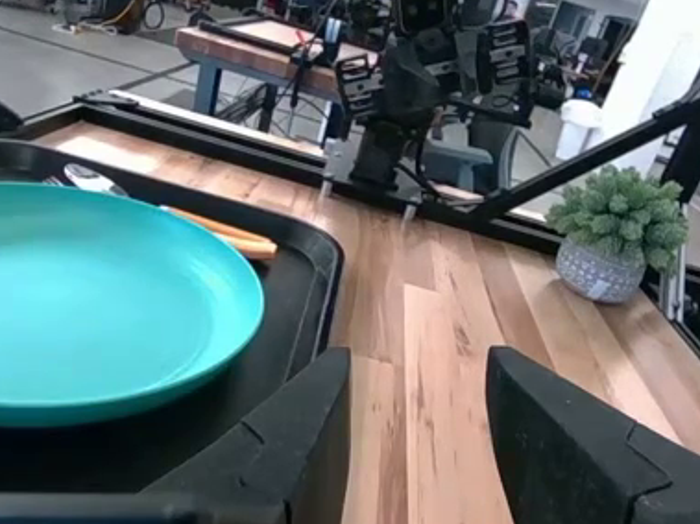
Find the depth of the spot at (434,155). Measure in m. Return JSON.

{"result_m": 1.953}

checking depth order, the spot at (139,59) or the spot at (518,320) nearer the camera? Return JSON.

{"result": "spot at (518,320)"}

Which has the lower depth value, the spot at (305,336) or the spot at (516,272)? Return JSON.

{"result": "spot at (305,336)"}

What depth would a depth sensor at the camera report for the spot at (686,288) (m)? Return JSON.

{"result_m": 0.780}

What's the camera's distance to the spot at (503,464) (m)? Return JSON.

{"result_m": 0.095}

